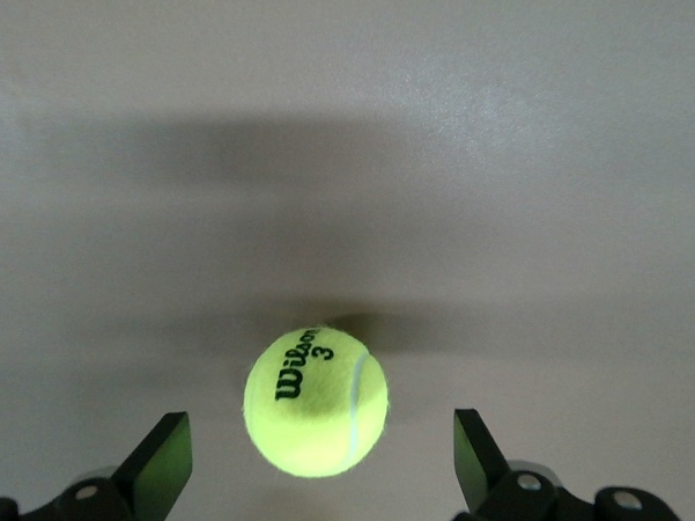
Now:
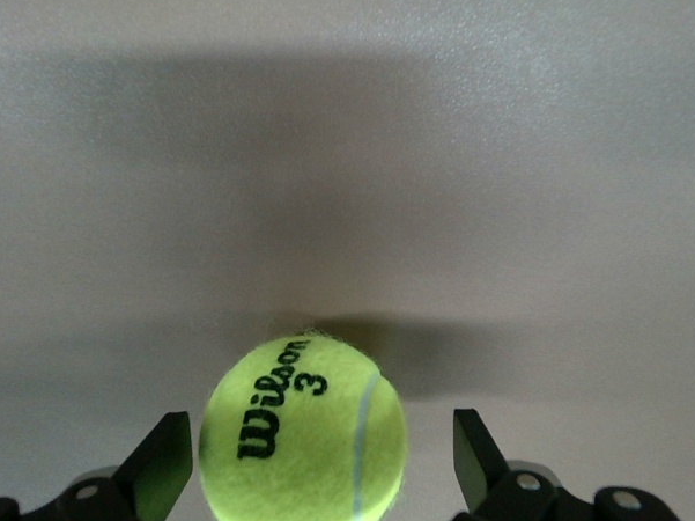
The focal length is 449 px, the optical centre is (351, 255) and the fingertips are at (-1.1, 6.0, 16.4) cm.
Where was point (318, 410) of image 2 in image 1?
[328, 369]
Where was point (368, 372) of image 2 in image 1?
[361, 349]
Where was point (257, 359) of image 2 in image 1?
[285, 340]
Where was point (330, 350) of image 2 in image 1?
[334, 334]
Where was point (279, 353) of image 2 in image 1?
[300, 336]
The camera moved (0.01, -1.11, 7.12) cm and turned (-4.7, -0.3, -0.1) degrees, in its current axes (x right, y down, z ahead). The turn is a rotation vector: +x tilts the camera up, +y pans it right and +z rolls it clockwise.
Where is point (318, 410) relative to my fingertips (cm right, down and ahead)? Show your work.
Match in image 1: (328, 369)
Lens distortion: small
With the camera's turn undone = (328, 369) rotated by (4.7, 0.3, 0.1) degrees = (331, 330)
Disparity in y = 330 − 410 = -80 px
Pixels from centre = 330 − 255 = 75 px
Depth = (focal length × move down − pixels from centre × move ahead) ÷ disparity = (449 × (-1.11) − 75 × 7.12) ÷ (-80) = (-498.39 − 534) ÷ (-80) = -1032.39 ÷ (-80) = 12.9 cm
Right of the camera = (x − centre x) × depth ÷ focal length = (318 − 351) × 12.9 ÷ 449 = -0.9 cm
Down from the camera = (y − centre y) × depth ÷ focal length = (410 − 255) × 12.9 ÷ 449 = 4.5 cm
Offset = (right, down, depth) − fingertips = (-0.9, 4.5, 12.9) − (-1.1, 6.0, 16.4) = (0.2, -1.5, -3.5) cm
Would the fingertips close on that exact spot? no
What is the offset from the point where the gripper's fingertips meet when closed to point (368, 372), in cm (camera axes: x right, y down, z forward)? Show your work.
Match in image 1: (361, 349)
Lens distortion: small
With the camera's turn undone = (361, 349) rotated by (4.7, 0.3, 0.1) degrees = (363, 311)
Disparity in y = 311 − 372 = -61 px
Pixels from centre = 311 − 255 = 56 px
Depth = (focal length × move down − pixels from centre × move ahead) ÷ disparity = (449 × (-1.11) − 56 × 7.12) ÷ (-61) = (-498.39 − 398.72) ÷ (-61) = -897.11 ÷ (-61) = 14.7 cm
Right of the camera = (x − centre x) × depth ÷ focal length = (368 − 351) × 14.7 ÷ 449 = 0.6 cm
Down from the camera = (y − centre y) × depth ÷ focal length = (372 − 255) × 14.7 ÷ 449 = 3.8 cm
Offset = (right, down, depth) − fingertips = (0.6, 3.8, 14.7) − (-1.1, 6.0, 16.4) = (1.7, -2.2, -1.7) cm
Would the fingertips close on that exact spot? no
